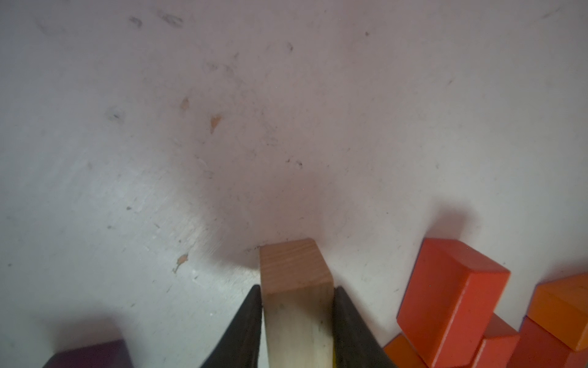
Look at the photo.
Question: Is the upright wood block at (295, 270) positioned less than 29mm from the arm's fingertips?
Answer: Yes

